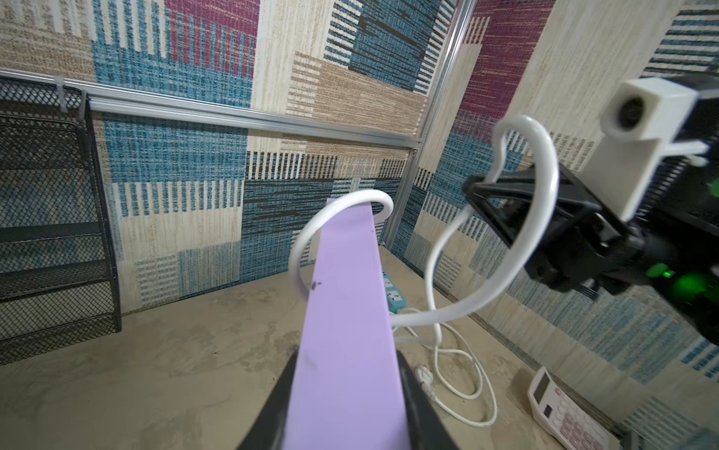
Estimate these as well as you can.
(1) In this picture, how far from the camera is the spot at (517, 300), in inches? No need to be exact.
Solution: Approximately 27 in.
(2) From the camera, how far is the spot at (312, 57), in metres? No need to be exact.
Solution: Approximately 0.50 m.
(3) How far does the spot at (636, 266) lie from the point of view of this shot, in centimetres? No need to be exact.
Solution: Approximately 19 cm.
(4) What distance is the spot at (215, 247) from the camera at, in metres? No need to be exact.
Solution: Approximately 0.55 m.
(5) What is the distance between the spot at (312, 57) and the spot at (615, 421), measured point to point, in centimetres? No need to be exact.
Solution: Approximately 99 cm.
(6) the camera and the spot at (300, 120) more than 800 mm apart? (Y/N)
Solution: N.
